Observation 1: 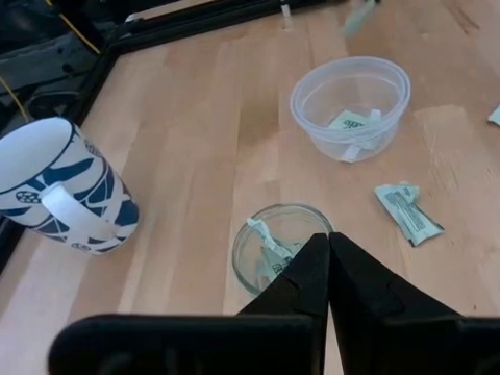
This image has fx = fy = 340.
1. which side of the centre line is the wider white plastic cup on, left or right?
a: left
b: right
b
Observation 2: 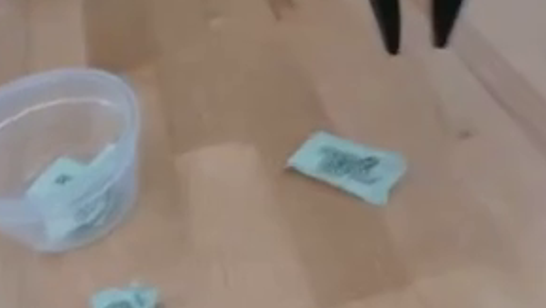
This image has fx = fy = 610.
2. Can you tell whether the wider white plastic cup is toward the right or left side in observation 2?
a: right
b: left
b
